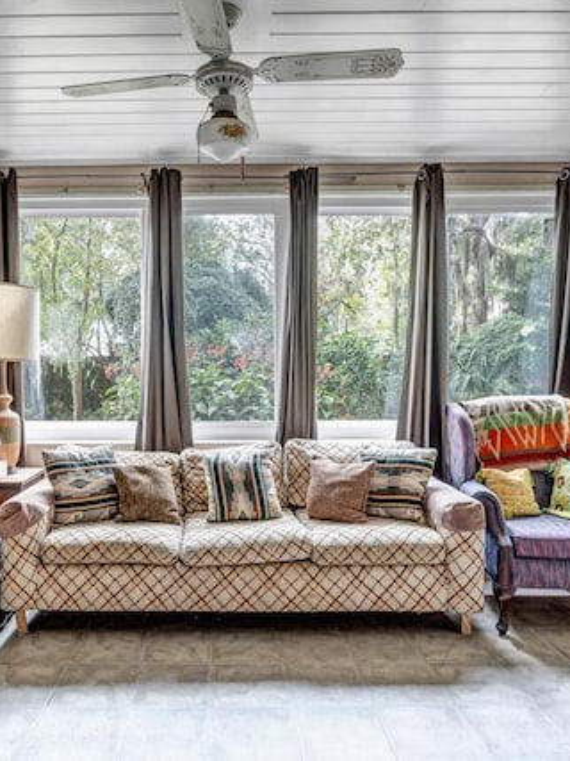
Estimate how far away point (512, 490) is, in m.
3.463
